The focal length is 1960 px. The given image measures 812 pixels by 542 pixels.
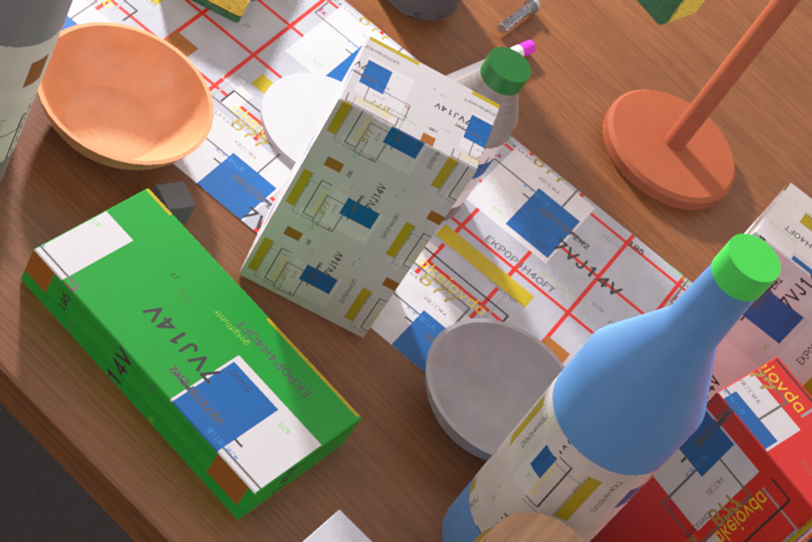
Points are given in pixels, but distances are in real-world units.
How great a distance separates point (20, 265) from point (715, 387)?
434 millimetres

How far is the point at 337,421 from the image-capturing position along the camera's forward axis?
1.161 metres

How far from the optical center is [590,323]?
133.9 cm

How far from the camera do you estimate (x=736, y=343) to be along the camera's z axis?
3.929ft

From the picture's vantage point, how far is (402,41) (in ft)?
4.703

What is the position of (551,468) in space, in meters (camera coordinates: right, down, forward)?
(0.080, 0.109, 1.082)

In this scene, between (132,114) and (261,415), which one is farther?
(132,114)

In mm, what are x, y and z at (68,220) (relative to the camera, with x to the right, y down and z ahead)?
(-208, -31, 1211)

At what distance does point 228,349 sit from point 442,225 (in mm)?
232

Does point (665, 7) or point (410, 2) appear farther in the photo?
point (410, 2)

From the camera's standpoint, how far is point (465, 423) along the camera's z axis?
1.236m

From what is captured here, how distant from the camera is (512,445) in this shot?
111.5 centimetres

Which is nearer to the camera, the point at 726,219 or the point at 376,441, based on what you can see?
the point at 376,441

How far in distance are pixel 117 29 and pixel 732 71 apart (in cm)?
43.8

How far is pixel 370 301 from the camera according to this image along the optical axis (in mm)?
1223

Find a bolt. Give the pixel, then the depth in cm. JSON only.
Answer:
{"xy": [519, 15], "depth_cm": 149.0}

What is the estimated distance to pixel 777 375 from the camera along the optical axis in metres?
1.130

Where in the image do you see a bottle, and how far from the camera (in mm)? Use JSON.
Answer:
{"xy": [617, 406], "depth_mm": 1034}

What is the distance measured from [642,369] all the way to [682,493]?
150 mm
